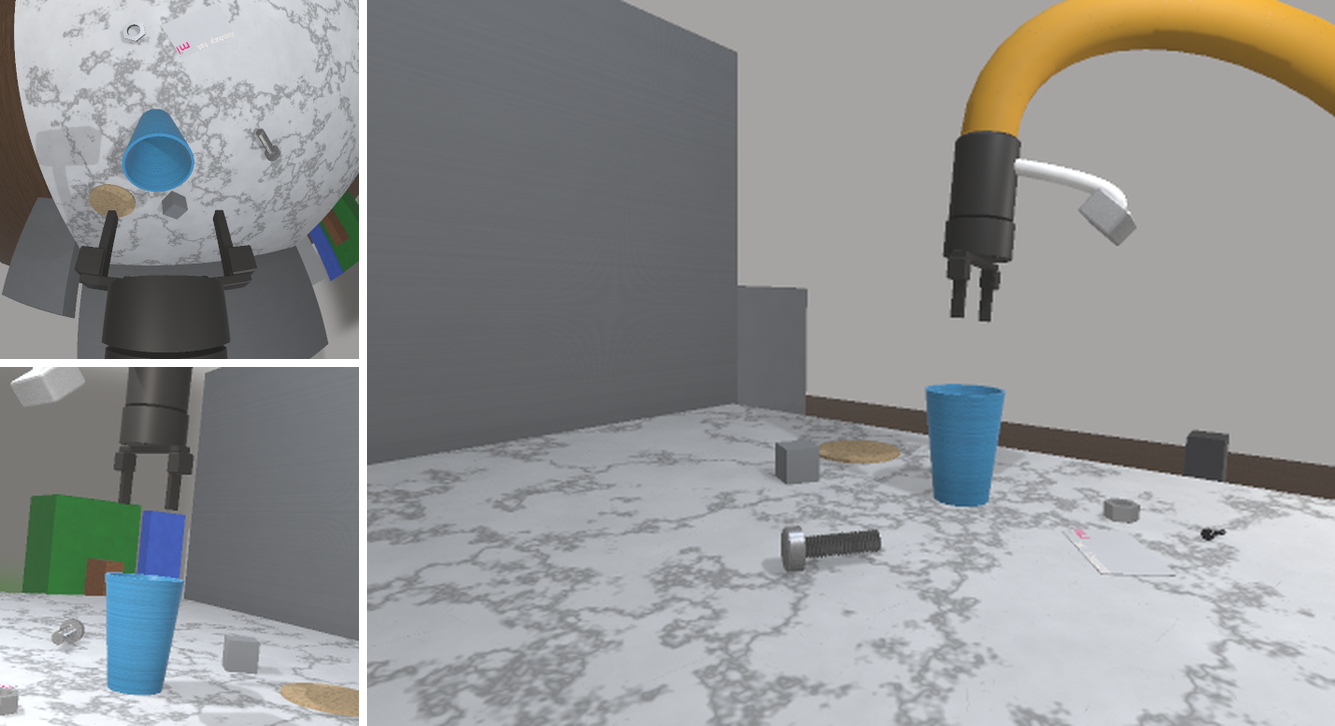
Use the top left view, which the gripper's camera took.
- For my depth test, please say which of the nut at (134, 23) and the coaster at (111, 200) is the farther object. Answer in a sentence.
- The coaster is further away.
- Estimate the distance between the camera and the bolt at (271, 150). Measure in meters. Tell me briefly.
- 0.291 m.
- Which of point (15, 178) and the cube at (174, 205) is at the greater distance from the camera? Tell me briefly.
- Point (15, 178), I'd say.
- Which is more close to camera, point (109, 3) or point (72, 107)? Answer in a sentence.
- Point (109, 3) is in front.
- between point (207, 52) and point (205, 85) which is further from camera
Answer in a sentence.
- The farther one is point (205, 85).
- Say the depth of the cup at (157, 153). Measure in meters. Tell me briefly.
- Roughly 0.244 m from the viewpoint.
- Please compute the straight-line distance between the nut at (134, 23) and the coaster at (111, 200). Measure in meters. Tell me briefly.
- Looks like 0.319 m.
